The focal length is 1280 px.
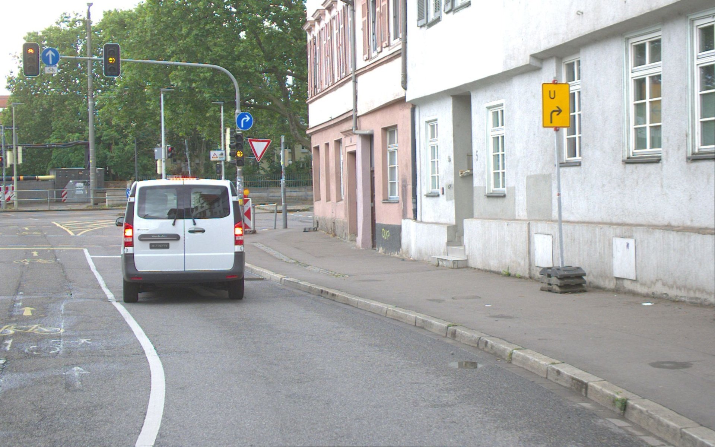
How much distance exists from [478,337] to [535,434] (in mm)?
4844

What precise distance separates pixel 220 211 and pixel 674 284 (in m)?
8.21

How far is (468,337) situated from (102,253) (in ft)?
70.1

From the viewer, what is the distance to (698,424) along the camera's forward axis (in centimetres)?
809

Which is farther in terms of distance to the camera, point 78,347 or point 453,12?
point 453,12

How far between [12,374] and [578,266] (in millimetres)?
9893

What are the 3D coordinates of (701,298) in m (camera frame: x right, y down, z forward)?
(4.11, 0.93, 15.14)

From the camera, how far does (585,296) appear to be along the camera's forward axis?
57.4 feet

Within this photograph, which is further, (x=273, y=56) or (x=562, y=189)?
(x=273, y=56)

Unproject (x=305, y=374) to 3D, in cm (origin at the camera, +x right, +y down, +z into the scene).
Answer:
(-45, 139, 1147)

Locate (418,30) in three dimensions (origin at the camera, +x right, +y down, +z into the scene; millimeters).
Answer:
(1409, -4163, 28364)

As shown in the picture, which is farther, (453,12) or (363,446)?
(453,12)

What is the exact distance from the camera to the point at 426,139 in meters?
28.6

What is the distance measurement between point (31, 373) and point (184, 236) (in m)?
7.27

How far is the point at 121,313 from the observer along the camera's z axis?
1782 cm

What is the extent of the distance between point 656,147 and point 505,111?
6.78 meters

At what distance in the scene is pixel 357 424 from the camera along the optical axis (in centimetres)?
879

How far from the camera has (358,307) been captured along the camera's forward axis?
1859 cm

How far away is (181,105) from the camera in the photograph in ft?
223

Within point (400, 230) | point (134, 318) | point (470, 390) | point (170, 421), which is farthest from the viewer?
point (400, 230)

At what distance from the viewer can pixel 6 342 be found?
555 inches

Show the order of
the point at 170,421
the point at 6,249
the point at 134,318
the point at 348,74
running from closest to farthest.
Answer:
the point at 170,421
the point at 134,318
the point at 6,249
the point at 348,74

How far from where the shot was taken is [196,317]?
1711 centimetres
